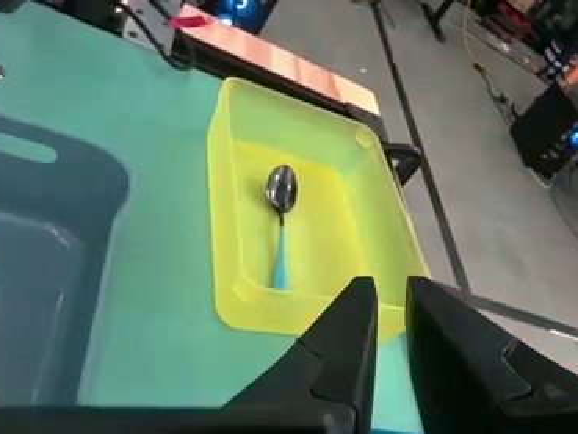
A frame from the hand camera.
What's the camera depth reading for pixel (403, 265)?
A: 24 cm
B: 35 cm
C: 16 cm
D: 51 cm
D
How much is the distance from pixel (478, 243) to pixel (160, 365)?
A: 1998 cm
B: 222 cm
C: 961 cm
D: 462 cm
B
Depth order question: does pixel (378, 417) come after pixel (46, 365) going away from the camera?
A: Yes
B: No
A
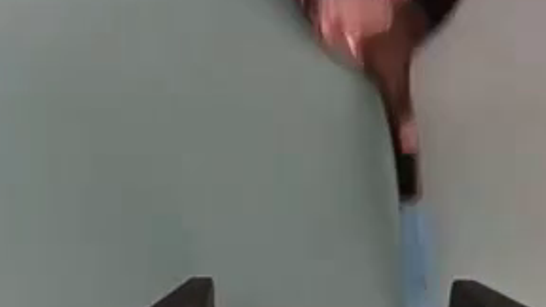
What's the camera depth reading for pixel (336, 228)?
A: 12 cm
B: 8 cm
A
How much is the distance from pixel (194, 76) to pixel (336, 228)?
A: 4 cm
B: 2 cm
A
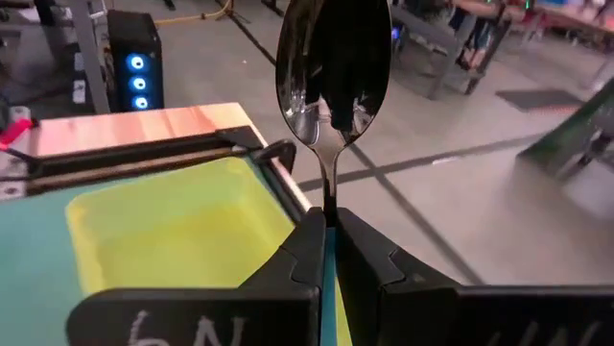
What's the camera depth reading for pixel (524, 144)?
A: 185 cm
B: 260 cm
B
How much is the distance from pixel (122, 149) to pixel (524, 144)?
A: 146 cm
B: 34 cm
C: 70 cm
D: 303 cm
D
